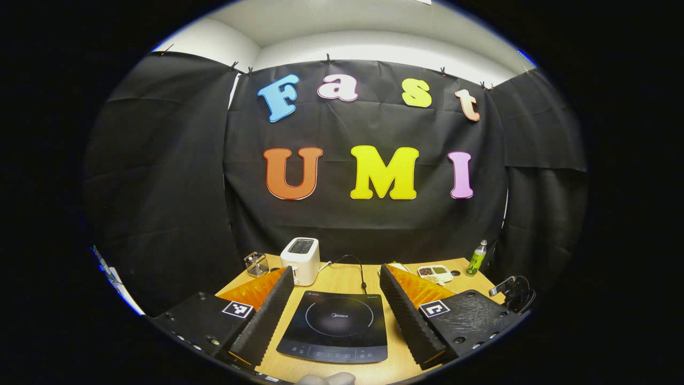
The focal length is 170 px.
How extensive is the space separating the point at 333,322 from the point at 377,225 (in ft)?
1.83

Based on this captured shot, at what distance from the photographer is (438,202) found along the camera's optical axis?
30.55 inches

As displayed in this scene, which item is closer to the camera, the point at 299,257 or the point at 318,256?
the point at 299,257

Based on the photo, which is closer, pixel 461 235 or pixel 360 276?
pixel 360 276

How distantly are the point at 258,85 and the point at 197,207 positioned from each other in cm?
84.1

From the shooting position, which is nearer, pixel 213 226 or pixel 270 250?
pixel 213 226

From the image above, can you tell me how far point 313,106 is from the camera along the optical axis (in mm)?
754

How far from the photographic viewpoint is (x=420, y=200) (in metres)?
0.79

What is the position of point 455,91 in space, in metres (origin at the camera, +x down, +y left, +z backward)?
(-0.731, -0.698, -0.672)

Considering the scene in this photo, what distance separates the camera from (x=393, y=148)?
77.1cm

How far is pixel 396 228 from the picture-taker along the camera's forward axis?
808mm

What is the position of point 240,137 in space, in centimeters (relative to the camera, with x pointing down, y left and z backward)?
(-36.8, 55.5, -77.6)

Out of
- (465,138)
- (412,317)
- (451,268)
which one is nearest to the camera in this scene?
(412,317)

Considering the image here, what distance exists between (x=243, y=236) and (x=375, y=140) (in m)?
0.92

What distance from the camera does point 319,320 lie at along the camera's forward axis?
1.171 feet

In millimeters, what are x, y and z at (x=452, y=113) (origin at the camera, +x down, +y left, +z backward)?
(-529, -627, -703)

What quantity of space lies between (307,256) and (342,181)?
0.42 m

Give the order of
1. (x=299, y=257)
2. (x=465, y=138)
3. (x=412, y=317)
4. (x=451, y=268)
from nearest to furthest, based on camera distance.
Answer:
(x=412, y=317)
(x=299, y=257)
(x=451, y=268)
(x=465, y=138)

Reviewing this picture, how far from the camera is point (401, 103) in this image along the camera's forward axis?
732 mm

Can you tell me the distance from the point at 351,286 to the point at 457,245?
0.67 meters

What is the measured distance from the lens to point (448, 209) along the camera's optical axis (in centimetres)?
77.3

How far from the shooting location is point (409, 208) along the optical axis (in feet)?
2.60

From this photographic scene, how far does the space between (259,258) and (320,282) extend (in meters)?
0.28
